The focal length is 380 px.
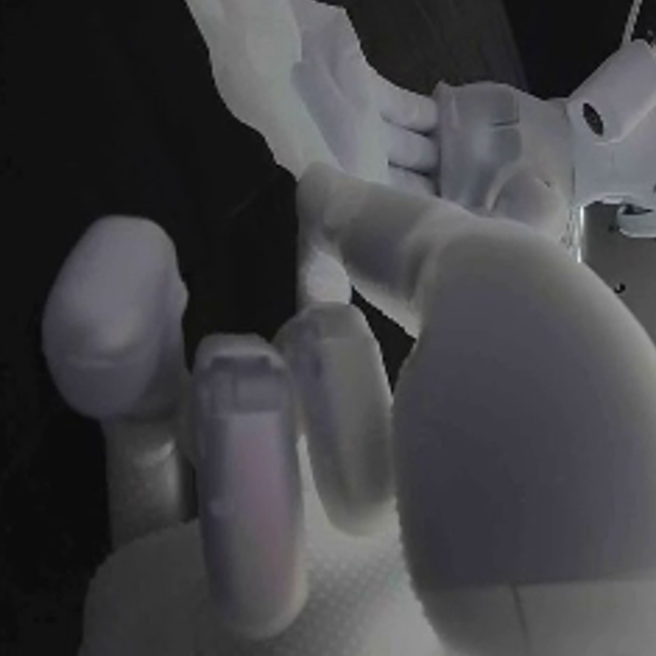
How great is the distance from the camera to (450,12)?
1.401 meters

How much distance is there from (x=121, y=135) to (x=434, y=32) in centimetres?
127.1

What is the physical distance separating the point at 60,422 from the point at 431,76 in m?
1.355

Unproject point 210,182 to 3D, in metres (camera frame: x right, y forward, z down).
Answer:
(-0.204, 0.613, -0.194)

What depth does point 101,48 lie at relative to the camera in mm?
466

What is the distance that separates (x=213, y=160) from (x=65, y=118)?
252mm

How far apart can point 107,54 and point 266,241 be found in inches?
14.92

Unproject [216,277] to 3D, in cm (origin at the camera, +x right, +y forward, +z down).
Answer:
(-18.7, 61.7, -6.5)

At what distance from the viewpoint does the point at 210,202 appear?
0.614 metres

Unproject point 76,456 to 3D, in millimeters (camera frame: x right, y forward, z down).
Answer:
(-338, 441, 138)

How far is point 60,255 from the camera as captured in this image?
443 mm

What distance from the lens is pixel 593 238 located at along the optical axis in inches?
79.39

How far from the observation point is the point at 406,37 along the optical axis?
3.634ft

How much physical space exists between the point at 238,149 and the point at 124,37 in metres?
0.256

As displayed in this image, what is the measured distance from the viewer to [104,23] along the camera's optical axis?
46.3cm

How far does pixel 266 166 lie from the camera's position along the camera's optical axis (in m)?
0.699

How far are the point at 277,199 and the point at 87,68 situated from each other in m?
0.388

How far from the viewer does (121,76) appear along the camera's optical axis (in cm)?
49.4
